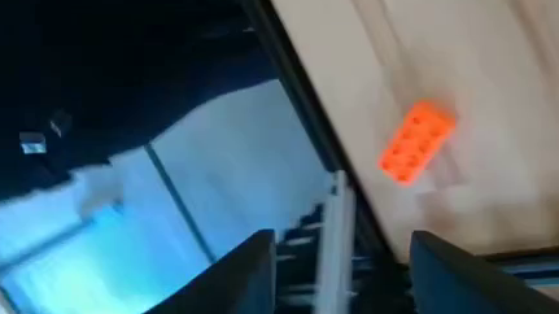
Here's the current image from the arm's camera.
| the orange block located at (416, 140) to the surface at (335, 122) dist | 8.9 centimeters |
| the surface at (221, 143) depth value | 166.0 centimeters |
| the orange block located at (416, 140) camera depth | 31.9 centimeters |
